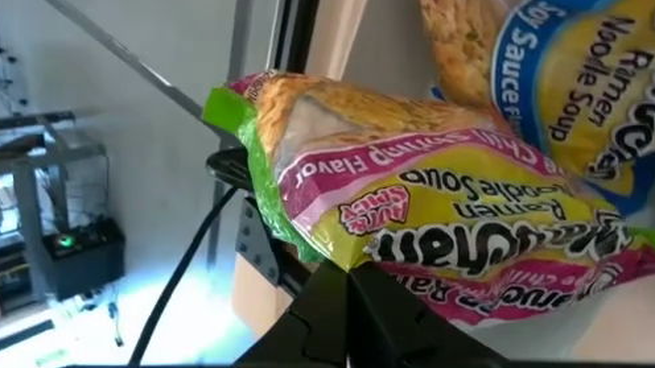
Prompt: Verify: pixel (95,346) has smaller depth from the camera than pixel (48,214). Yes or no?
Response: No

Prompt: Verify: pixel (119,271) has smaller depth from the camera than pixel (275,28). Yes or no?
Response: No

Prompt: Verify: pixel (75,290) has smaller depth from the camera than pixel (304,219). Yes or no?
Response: No

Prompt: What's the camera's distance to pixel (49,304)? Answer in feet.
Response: 10.4 feet

